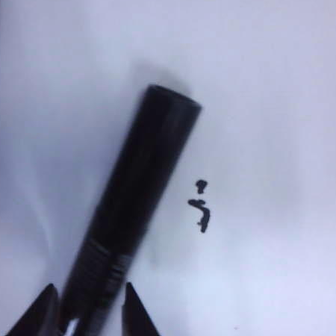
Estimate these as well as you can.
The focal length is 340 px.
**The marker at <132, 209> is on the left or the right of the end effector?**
Right, judging by the image.

